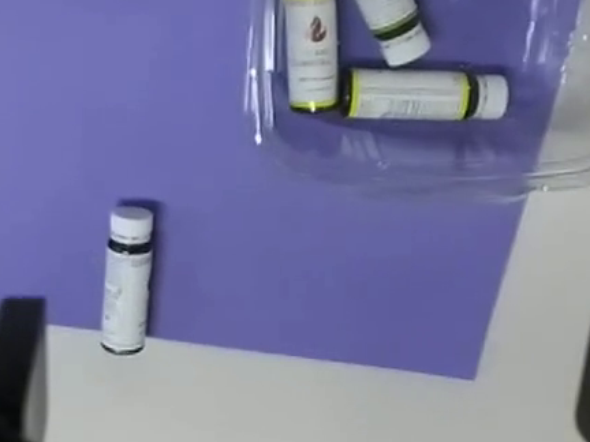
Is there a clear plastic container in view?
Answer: Yes, a clear plastic container is in view.
From the camera, how far is the spot at (201, 168)?
Answer: 52.7 cm or so.
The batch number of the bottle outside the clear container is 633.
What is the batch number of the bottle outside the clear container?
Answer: The bottle's batch number is 633.
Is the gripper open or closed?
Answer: The gripper is open, with its dark fingers far apart at the two sides of the view.
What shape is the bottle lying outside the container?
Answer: A slim cylinder
